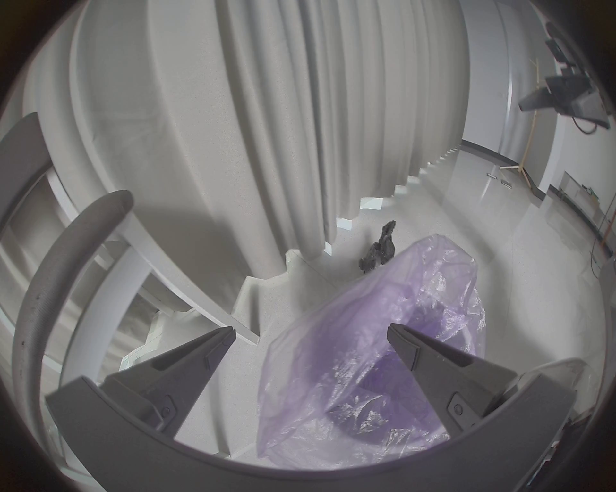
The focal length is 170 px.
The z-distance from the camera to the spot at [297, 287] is 527 mm.
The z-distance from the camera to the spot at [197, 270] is 344 mm.
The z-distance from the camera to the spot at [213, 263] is 396 mm.
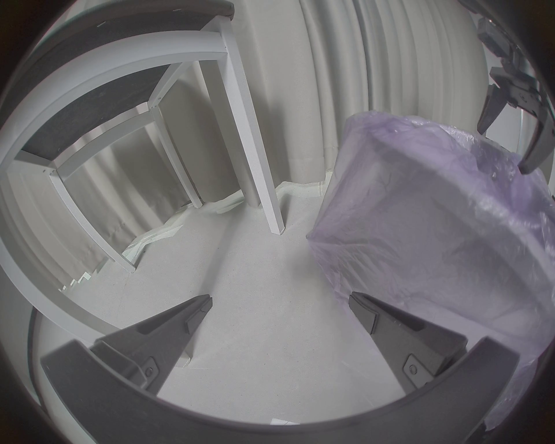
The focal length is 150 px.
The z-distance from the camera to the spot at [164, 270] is 345 mm.
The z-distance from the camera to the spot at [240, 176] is 378 mm.
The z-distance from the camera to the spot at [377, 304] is 66 mm.
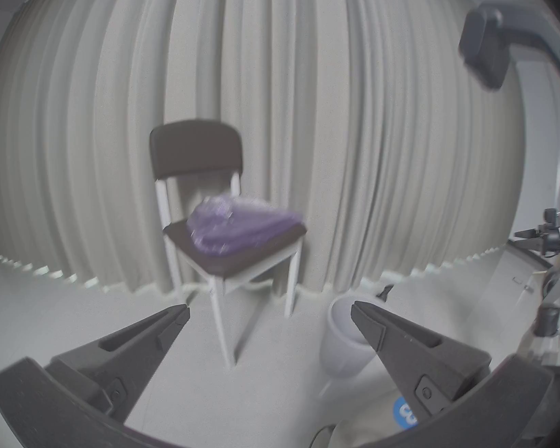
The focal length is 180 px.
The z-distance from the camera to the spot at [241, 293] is 888 mm.
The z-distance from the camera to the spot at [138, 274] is 740 mm.
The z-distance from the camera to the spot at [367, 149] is 669 mm.
